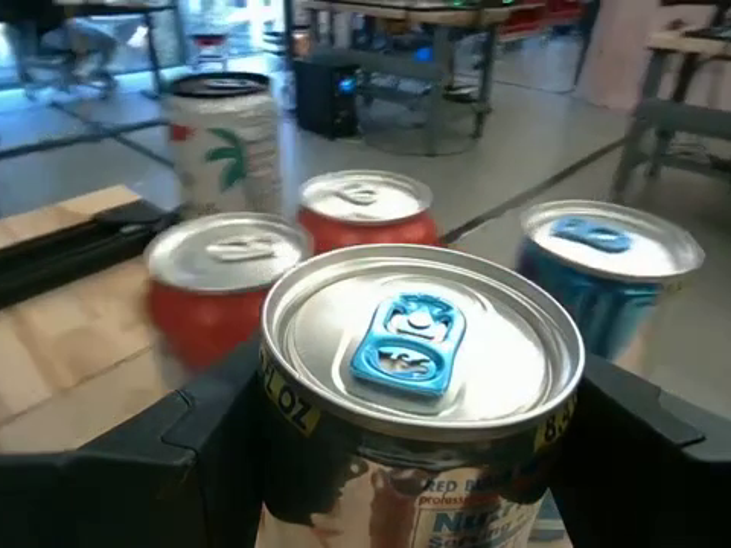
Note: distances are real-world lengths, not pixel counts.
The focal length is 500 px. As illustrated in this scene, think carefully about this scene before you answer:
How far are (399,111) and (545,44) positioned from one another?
3.218m

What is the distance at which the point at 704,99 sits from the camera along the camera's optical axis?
2.601m

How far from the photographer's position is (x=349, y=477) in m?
0.066

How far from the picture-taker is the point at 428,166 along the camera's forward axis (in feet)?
10.003

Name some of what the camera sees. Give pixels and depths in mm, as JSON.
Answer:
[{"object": "blue-tabbed can", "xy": [418, 399], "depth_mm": 68}]

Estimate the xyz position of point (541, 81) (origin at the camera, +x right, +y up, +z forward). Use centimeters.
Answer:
(174.2, 190.8, 485.6)

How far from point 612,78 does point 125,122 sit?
12.722 feet

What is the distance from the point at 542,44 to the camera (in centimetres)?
583.6

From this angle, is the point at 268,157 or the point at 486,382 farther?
the point at 268,157

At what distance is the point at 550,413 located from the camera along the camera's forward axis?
0.067 m

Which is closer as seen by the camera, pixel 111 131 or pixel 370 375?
pixel 370 375

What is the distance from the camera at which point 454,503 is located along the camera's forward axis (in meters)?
0.066

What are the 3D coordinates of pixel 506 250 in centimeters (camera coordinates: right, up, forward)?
(63.1, 10.6, 221.8)

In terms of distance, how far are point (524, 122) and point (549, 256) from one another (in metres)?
4.072

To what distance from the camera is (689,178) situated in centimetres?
290.6

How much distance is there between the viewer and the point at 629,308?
0.143m

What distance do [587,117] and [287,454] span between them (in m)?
4.468
